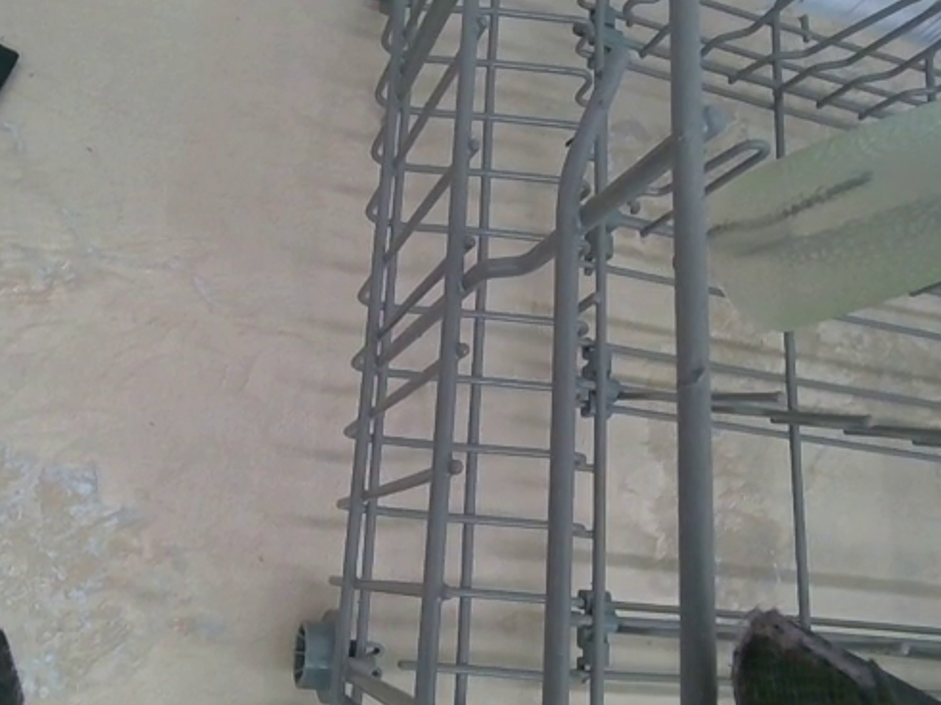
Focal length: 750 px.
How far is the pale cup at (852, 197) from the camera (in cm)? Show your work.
True size ≈ 7.2 cm
Endpoints: (832, 136), (885, 299)
Size in pixels = √((885 - 832)² + (299 - 136)²) = 171 px
Depth = focal length × true size / size in pixels = 750 × 7.2 / 171 = 31.6 cm
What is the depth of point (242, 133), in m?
0.36
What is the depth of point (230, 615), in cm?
31.0
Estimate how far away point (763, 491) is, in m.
0.39
